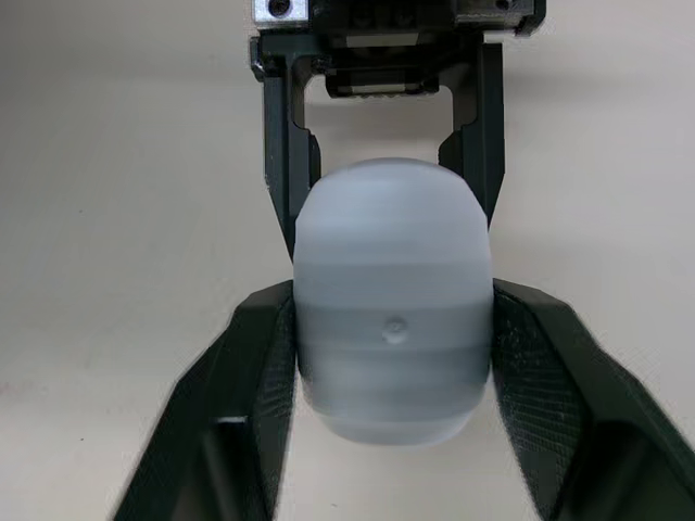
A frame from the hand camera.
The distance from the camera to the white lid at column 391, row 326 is 0.082 m.
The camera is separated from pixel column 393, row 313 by 0.082 m.
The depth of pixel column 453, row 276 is 0.082 m.
